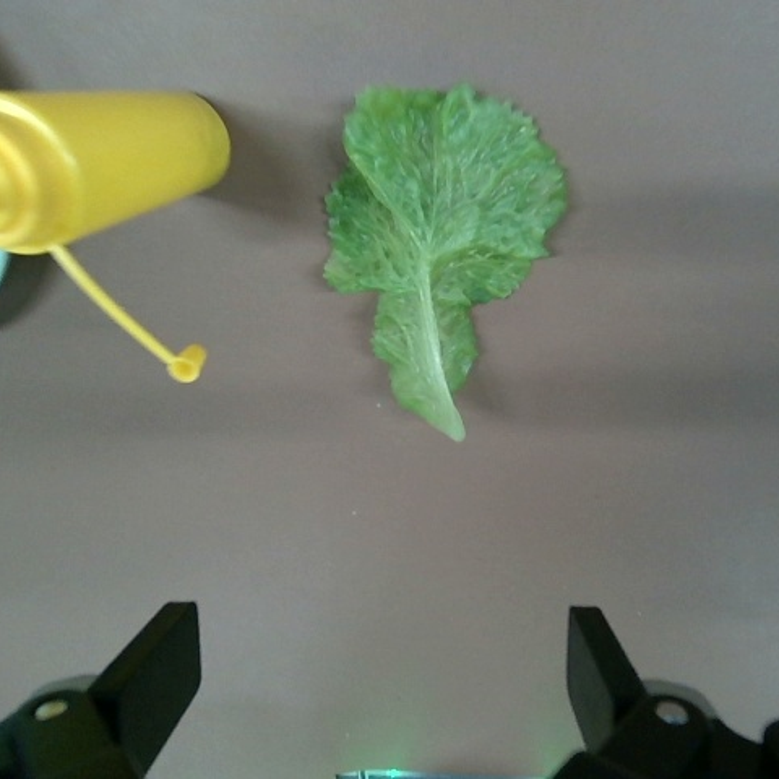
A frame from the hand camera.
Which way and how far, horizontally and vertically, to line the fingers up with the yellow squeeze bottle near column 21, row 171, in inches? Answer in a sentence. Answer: In its own frame, the gripper should go toward the yellow squeeze bottle near column 21, row 171 by 4.2 inches left and 4.8 inches up.
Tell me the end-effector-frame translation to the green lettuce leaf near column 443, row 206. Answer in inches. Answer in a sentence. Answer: The gripper should go 0.7 inches right, 5.2 inches up and 6.1 inches forward.
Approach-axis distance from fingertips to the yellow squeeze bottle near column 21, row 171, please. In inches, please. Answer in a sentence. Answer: The forward distance from the fingertips along the tool axis to the yellow squeeze bottle near column 21, row 171 is 1.2 inches.
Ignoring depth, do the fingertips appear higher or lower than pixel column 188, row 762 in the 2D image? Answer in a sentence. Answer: The fingertips are higher in the 2D image.
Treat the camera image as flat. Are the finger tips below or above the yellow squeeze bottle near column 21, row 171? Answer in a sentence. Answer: In the camera image, the finger tips are below the yellow squeeze bottle near column 21, row 171.
